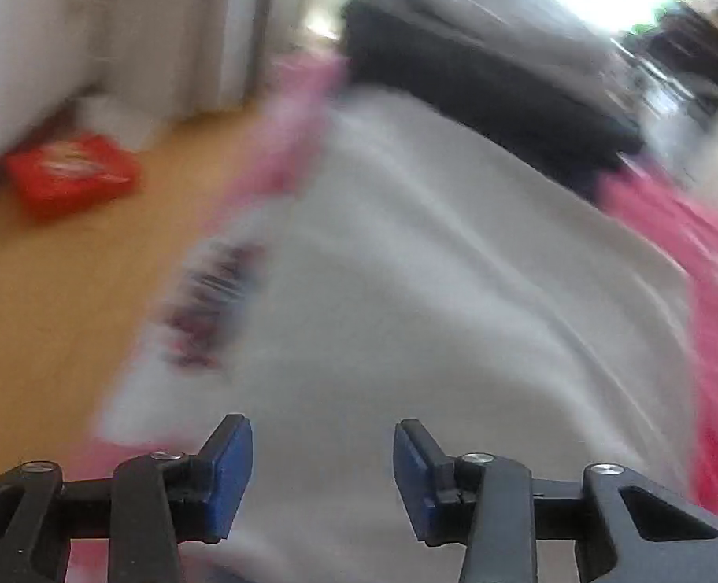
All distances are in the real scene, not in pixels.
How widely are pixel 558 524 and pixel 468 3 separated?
16.12 inches

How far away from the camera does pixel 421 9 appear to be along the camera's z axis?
40.1cm

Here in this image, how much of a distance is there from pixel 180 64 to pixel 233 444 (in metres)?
1.418

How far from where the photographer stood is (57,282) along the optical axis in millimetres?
947

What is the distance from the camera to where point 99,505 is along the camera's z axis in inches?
3.47

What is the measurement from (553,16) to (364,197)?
0.281 meters

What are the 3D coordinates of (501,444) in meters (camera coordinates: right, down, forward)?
(0.057, 0.060, 0.222)

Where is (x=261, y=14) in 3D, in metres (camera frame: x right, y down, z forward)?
(-0.254, -0.747, 1.437)

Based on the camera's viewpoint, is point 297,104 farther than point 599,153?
Yes

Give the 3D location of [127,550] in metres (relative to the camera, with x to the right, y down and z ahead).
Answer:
(-0.031, 0.036, 0.070)

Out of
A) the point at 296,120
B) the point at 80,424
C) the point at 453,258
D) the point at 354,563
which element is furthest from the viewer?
the point at 80,424

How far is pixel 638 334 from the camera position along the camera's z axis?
1.030ft

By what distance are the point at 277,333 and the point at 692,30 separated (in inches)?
87.94

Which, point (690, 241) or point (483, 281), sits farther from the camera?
point (690, 241)

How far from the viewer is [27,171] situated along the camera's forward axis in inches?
41.11

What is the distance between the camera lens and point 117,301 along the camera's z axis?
961 millimetres

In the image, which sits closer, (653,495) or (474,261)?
(653,495)

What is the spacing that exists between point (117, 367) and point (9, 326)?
0.684 ft

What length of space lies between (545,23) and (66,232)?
3.149 feet

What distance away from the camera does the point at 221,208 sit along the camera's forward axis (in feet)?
1.561

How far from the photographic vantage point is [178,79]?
53.60 inches

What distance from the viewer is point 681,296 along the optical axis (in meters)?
0.355

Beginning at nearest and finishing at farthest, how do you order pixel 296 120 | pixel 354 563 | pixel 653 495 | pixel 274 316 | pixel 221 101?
pixel 653 495 < pixel 354 563 < pixel 274 316 < pixel 296 120 < pixel 221 101
